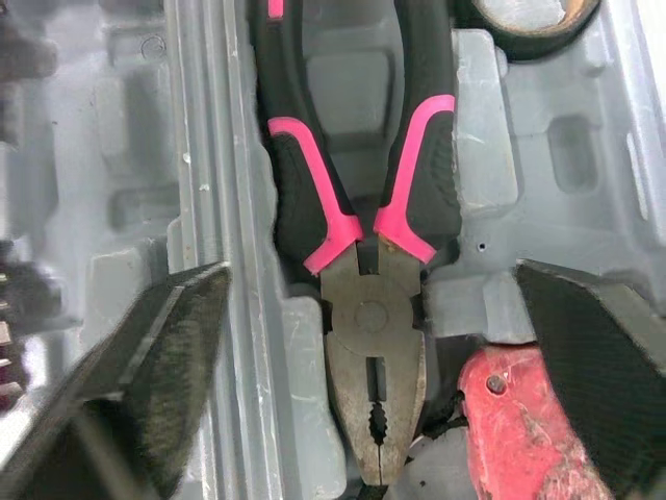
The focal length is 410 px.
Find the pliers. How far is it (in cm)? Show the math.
Position in the image: (376, 348)
Edges: (277, 246), (458, 230)
Apparent span = sqrt((458 - 277)**2 + (246 - 230)**2) = 182 px
True span ~ 4.7 cm
Distance = focal length * true span / apparent span = 410 * 4.7 / 182 = 10.6 cm
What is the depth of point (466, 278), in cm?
11.0
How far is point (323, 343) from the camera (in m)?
0.107
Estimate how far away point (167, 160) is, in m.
0.116
